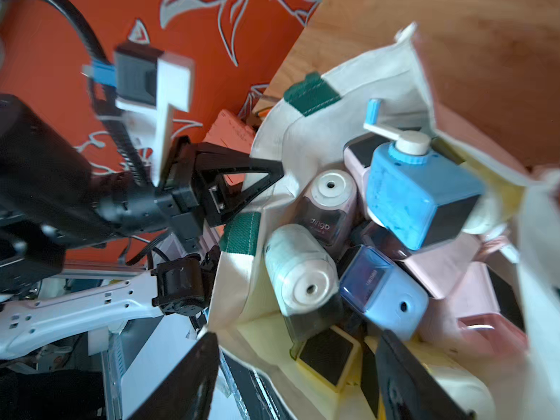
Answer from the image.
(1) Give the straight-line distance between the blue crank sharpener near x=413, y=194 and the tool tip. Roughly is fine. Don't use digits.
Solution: Five inches
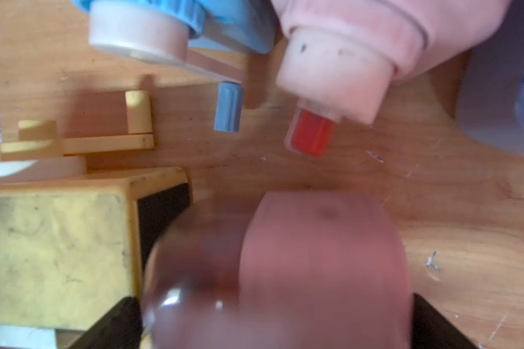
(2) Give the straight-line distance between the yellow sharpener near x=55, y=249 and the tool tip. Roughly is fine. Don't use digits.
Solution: Three inches
